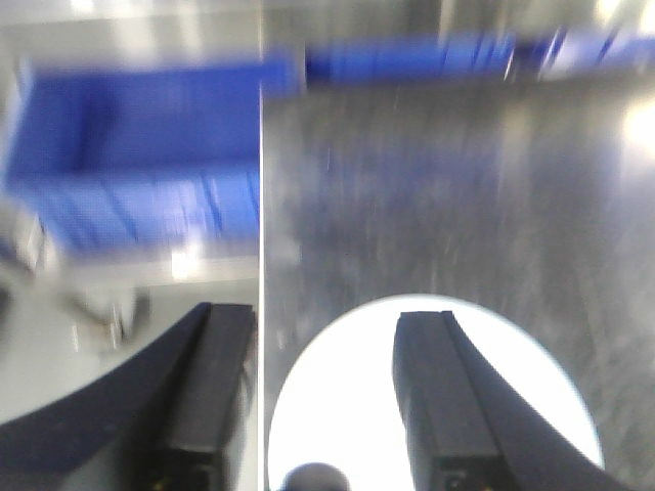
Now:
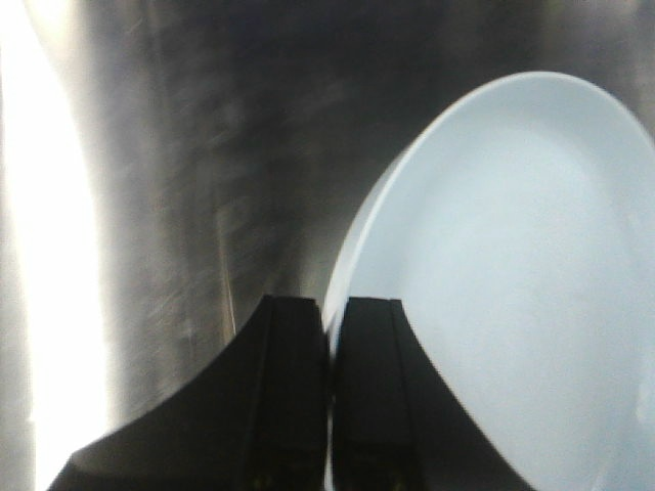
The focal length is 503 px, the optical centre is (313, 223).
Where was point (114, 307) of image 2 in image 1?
[324, 290]
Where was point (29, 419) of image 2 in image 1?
[277, 344]
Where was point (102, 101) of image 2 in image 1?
[322, 184]
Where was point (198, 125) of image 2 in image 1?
[372, 197]
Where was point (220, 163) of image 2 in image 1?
[384, 218]
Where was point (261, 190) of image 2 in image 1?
[407, 234]
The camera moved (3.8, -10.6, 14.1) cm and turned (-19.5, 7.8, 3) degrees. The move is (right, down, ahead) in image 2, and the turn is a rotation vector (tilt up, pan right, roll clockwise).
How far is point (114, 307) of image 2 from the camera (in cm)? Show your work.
In image 1: (324, 290)
Lens distortion: small
With the camera's turn undone = (324, 290) rotated by (19.5, -7.8, -3) degrees = (253, 118)
Disparity in y = 118 - 307 = -189 px
Pixels from centre = 118 - 223 = -105 px
Depth = (focal length * move down - pixels from centre * move ahead) / disparity = (503 * (-10.6) - (-105) * 14.1) / (-189) = (-5331.8 - (-1480.5)) / (-189) = -3851.3 / (-189) = 20.4 cm
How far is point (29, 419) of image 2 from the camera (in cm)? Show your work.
In image 1: (277, 344)
Lens distortion: small
With the camera's turn undone = (277, 344) rotated by (19.5, -7.8, -3) degrees = (210, 174)
Disparity in y = 174 - 419 = -245 px
Pixels from centre = 174 - 223 = -49 px
Depth = (focal length * move down - pixels from centre * move ahead) / disparity = (503 * (-10.6) - (-49) * 14.1) / (-245) = (-5331.8 - (-690.9)) / (-245) = -4640.9 / (-245) = 18.9 cm
